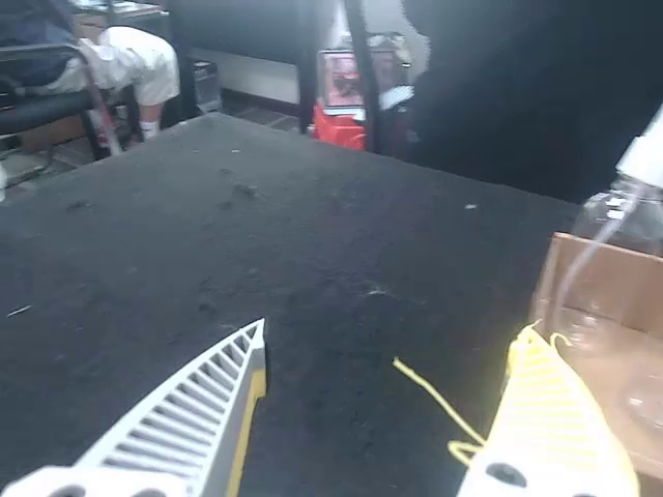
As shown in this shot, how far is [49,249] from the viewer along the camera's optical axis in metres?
0.345

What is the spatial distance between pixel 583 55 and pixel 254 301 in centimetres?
47.0

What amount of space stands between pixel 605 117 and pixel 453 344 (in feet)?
1.405

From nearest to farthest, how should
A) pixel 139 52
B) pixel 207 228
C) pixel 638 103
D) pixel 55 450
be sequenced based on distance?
1. pixel 55 450
2. pixel 207 228
3. pixel 638 103
4. pixel 139 52

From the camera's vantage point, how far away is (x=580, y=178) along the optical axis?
602 mm

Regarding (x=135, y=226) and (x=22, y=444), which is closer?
(x=22, y=444)

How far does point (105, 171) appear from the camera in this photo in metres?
0.441

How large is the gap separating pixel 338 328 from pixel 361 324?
1.5 centimetres

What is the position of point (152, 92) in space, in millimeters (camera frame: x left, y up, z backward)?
(614, 553, -1746)

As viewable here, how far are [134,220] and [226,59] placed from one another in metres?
2.313

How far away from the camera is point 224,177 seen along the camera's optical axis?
43.5 centimetres

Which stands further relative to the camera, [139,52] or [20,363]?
[139,52]

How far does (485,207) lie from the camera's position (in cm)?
40.4

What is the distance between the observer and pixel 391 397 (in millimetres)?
246

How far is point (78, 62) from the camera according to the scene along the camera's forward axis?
1.481 metres

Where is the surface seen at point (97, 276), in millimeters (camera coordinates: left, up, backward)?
(151, -24, -324)

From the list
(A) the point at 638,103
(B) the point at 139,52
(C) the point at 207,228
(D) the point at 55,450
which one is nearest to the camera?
(D) the point at 55,450

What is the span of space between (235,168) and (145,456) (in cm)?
38.7

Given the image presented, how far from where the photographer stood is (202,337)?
28.0 cm

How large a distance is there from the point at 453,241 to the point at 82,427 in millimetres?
272

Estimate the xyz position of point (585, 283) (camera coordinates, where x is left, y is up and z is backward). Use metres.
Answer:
(-0.166, -0.025, -0.294)

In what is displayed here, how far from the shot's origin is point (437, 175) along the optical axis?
0.446m

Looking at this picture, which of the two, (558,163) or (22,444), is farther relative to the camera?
(558,163)
